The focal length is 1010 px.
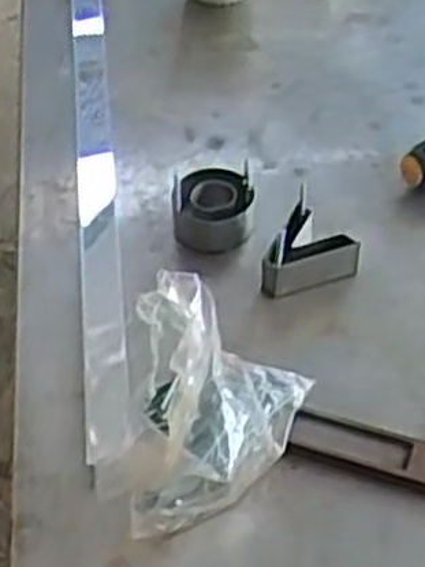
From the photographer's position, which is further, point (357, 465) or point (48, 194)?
point (48, 194)

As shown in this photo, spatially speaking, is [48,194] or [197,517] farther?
[48,194]

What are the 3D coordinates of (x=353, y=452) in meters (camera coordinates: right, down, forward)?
(0.077, 0.093, 0.557)

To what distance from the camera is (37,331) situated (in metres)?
0.618

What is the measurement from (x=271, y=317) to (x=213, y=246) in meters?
0.068

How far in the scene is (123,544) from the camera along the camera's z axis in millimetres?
523

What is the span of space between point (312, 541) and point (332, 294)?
0.610 ft

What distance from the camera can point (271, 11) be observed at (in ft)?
2.889

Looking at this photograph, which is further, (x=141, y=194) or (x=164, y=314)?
(x=141, y=194)

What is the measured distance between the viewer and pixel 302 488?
21.44 inches

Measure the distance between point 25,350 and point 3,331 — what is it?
101.0 cm

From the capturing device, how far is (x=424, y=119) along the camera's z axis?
2.609 ft

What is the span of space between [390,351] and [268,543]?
0.147 metres

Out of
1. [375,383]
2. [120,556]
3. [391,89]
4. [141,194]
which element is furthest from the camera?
[391,89]

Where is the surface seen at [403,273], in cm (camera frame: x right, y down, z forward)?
(12.3, -0.6, 66.1)

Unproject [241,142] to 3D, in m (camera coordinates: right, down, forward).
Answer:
(0.021, -0.102, 0.744)

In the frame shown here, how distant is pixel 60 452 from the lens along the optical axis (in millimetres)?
572

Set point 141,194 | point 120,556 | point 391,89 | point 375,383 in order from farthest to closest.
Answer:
point 391,89 > point 141,194 > point 375,383 > point 120,556

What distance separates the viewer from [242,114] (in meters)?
0.752

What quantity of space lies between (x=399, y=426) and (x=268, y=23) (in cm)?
41.9

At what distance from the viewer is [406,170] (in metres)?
0.707

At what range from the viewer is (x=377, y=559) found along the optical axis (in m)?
0.508

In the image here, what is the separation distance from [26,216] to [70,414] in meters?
0.173
